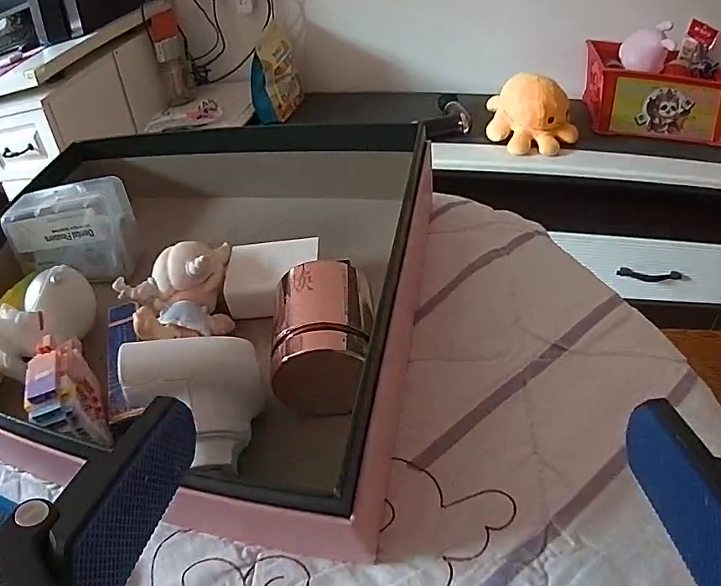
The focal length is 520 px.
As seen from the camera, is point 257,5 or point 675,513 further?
point 257,5

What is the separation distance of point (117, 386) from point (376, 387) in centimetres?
13.2

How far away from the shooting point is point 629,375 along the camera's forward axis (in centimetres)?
21.2

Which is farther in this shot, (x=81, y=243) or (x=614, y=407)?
(x=81, y=243)

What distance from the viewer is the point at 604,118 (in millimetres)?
983

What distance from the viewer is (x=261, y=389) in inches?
7.76

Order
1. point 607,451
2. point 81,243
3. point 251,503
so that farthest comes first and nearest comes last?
point 81,243 → point 607,451 → point 251,503

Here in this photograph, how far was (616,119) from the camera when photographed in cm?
97.3

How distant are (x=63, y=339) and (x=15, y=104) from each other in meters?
0.968

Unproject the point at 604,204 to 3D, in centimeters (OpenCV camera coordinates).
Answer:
(50.7, -18.1, 98.0)

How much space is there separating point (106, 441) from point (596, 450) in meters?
0.210

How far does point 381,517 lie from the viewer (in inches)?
7.21

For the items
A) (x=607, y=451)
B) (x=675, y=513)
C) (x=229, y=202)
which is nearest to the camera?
(x=675, y=513)

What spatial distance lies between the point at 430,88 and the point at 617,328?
1146 millimetres

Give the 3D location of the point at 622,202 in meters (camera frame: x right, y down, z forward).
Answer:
(0.547, -0.185, 0.974)

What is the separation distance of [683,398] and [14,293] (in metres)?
0.370

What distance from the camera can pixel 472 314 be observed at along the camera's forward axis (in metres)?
0.254

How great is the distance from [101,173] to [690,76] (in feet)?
3.585

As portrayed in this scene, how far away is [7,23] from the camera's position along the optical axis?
1.243 m

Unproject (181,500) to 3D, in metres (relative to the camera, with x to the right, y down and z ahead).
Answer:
(-0.062, 0.071, 0.161)

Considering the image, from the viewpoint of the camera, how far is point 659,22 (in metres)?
0.966

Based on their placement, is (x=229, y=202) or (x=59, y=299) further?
(x=229, y=202)

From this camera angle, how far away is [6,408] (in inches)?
9.14
